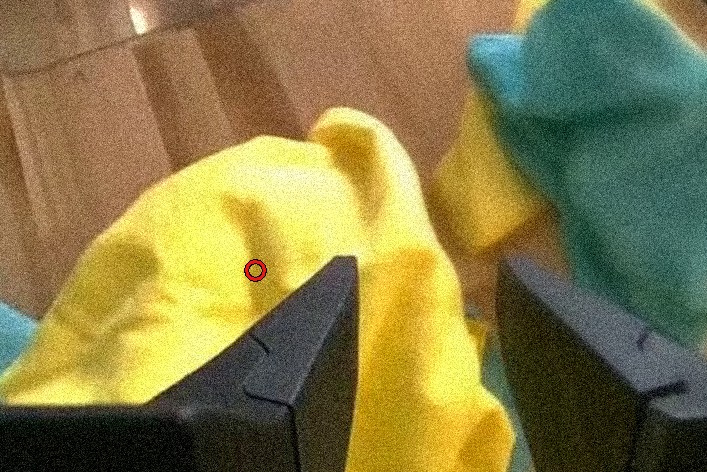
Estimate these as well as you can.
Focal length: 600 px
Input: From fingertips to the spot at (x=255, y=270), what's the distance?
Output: 20 cm
